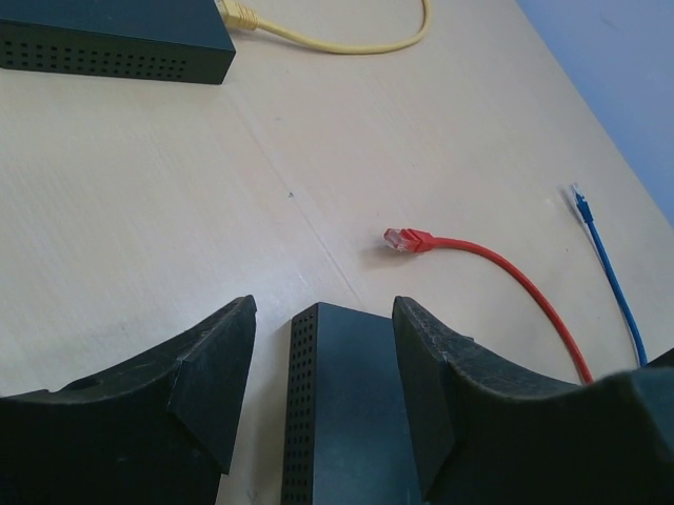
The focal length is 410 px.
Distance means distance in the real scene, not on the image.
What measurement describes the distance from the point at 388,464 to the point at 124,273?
0.13 meters

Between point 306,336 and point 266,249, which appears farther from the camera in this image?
point 266,249

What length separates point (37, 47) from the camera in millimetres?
165

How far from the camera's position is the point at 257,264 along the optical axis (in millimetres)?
196

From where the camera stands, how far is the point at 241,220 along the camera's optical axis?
0.20 meters

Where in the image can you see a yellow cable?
[349,48]

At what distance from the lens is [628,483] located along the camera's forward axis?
0.03 metres

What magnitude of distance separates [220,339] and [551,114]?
53.8 centimetres

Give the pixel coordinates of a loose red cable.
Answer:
(411, 241)

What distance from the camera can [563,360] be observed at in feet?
1.02

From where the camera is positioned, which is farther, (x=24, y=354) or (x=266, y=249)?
(x=266, y=249)

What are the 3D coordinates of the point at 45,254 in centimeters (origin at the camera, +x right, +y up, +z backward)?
(-10.7, 0.2, -14.9)

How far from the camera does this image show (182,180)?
0.629ft

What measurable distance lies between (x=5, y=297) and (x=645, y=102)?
0.75 meters

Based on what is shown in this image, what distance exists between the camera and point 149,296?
163 millimetres

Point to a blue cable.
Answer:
(611, 280)

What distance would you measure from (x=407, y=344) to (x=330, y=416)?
57 millimetres

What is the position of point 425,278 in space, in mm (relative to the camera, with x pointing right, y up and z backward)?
(54, -12, -259)

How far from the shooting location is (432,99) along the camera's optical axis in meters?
0.35

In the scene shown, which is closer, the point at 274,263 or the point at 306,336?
the point at 306,336
